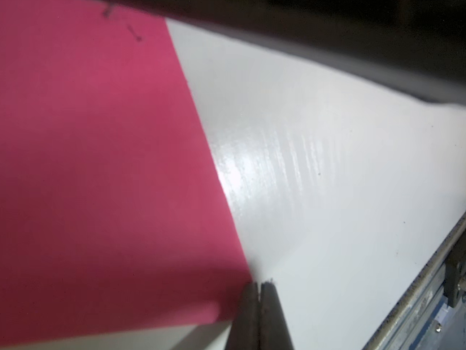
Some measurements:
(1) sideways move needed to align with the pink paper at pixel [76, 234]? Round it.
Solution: Maybe 5 centimetres left.
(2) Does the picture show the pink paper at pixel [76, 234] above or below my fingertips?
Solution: In the picture, the pink paper at pixel [76, 234] is above the fingertips.
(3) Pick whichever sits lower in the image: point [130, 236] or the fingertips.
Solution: In the image, the fingertips appear lower than point [130, 236].
